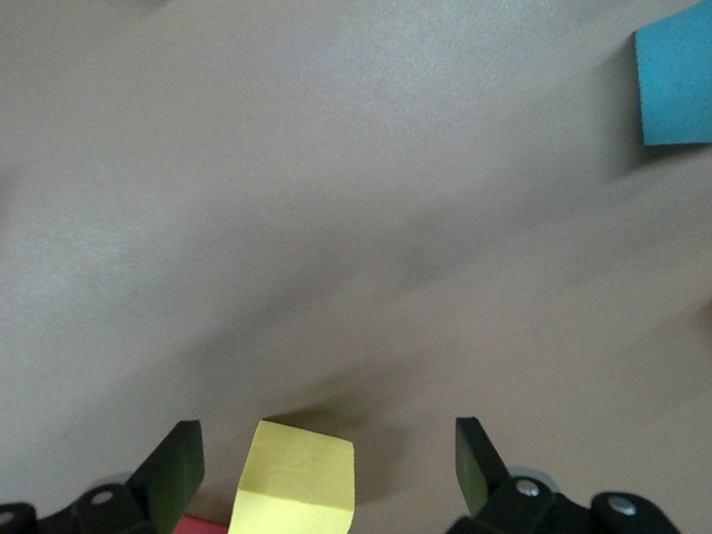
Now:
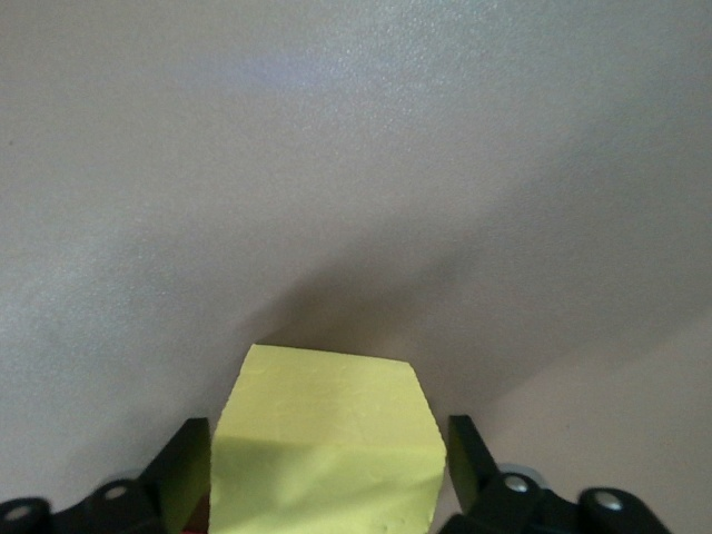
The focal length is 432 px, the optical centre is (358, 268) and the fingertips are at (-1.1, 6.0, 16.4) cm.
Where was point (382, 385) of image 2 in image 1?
[331, 460]
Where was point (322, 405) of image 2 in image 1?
[295, 473]
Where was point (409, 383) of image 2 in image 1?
[348, 460]
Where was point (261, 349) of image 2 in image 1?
[266, 425]
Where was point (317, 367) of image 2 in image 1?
[297, 443]
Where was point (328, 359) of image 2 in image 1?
[304, 437]
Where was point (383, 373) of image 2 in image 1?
[334, 450]
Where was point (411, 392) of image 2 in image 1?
[347, 467]
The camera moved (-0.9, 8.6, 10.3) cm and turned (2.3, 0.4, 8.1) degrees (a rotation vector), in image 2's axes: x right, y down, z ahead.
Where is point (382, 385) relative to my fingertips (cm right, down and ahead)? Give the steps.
Same point in image 1: (331, 460)
Lens distortion: small
With the camera's turn undone = (331, 460) rotated by (-2.3, -0.4, -8.1) degrees = (357, 483)
Shift in y = 483 - 385 = 98 px
Pixels from centre = 483 - 268 = 215 px
Depth = (focal length * move down - pixels from centre * move ahead) / shift = (432 * 8.6 - 215 * 10.3) / 98 = (3715.2 - 2214.5) / 98 = 1500.7 / 98 = 15.3 cm
Right of the camera = (x - centre x) * depth / focal length = (382 - 358) * 15.3 / 432 = 0.9 cm
Down from the camera = (y - centre y) * depth / focal length = (385 - 268) * 15.3 / 432 = 4.1 cm
From the fingertips = (right, down, depth) - fingertips = (0.9, 4.1, 15.3) - (-1.1, 6.0, 16.4) = (2.0, -1.9, -1.1) cm
Would the fingertips close on that exact spot? no
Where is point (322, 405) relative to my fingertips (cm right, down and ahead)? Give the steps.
Same point in image 1: (295, 473)
Lens distortion: small
With the camera's turn undone = (295, 473) rotated by (-2.3, -0.4, -8.1) degrees = (322, 502)
Shift in y = 502 - 405 = 97 px
Pixels from centre = 502 - 268 = 234 px
Depth = (focal length * move down - pixels from centre * move ahead) / shift = (432 * 8.6 - 234 * 10.3) / 97 = (3715.2 - 2410.2) / 97 = 1305 / 97 = 13.5 cm
Right of the camera = (x - centre x) * depth / focal length = (322 - 358) * 13.5 / 432 = -1.1 cm
Down from the camera = (y - centre y) * depth / focal length = (405 - 268) * 13.5 / 432 = 4.3 cm
From the fingertips = (right, down, depth) - fingertips = (-1.1, 4.3, 13.5) - (-1.1, 6.0, 16.4) = (0.0, -1.7, -2.9) cm
Would the fingertips close on that exact spot? no
